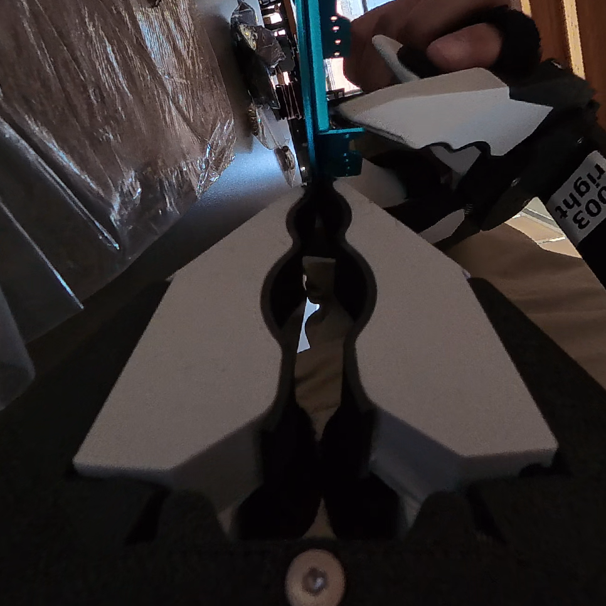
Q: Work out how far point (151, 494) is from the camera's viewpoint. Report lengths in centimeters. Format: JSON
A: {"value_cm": 6.7}
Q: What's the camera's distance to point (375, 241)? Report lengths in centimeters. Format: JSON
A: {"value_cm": 10.5}
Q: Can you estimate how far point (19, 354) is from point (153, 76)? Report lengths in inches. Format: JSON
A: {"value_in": 6.2}
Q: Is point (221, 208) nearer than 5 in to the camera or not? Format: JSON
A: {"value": false}
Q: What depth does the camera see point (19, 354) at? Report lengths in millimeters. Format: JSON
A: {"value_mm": 96}
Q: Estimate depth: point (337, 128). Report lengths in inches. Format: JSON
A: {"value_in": 5.6}
